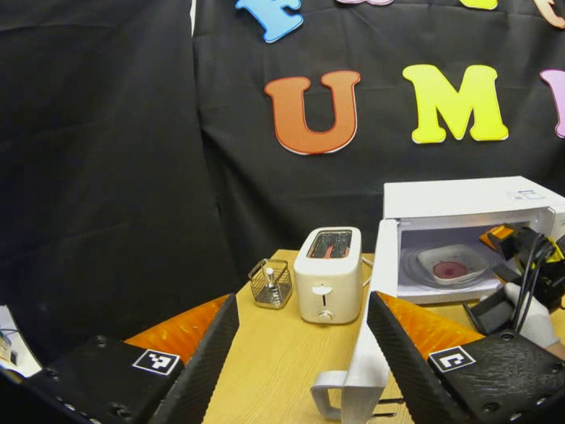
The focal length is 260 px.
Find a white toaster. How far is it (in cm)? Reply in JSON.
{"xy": [327, 266], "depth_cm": 43.3}
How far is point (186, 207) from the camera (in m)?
0.780
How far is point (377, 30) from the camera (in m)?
0.697
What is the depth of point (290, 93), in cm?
78.6
